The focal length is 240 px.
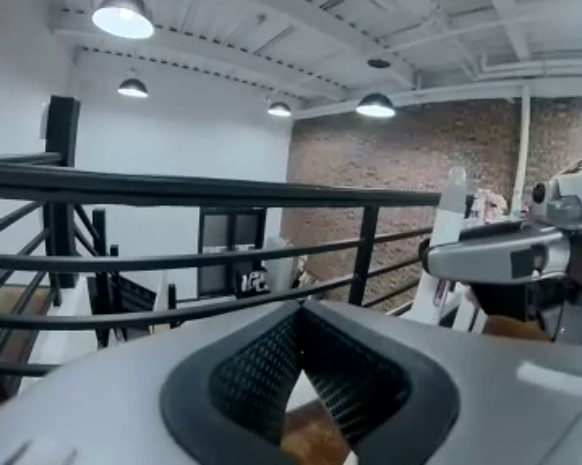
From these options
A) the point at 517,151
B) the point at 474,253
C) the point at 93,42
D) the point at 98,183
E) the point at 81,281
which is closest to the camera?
the point at 474,253

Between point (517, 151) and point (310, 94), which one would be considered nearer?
point (517, 151)

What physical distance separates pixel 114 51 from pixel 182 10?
239.9 centimetres

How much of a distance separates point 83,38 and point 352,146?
578.1cm

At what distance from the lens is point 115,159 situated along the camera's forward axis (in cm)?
431.3

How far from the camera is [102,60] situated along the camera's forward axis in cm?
350.1

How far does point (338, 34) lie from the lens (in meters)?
2.324

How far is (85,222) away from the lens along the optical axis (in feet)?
6.187

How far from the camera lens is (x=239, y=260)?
29.72 inches

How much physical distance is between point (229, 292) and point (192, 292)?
3.588 feet

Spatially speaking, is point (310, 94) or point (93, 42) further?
point (310, 94)

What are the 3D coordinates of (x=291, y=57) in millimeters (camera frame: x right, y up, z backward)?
(-8, 3114, -3670)

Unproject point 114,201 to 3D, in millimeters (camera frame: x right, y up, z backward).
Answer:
(-425, 59, -515)

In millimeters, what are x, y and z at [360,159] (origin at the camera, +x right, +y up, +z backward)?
(1446, 1477, -4762)

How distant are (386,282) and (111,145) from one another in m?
6.101

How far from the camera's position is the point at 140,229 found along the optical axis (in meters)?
4.972

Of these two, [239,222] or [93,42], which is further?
[239,222]

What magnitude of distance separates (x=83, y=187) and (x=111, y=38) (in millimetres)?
4485

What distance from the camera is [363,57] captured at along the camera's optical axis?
2.682m

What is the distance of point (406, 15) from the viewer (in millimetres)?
1977

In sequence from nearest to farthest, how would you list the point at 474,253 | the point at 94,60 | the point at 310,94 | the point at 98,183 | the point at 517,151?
the point at 474,253, the point at 98,183, the point at 517,151, the point at 94,60, the point at 310,94

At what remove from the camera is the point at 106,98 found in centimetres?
382.6

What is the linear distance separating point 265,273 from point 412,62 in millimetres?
5974
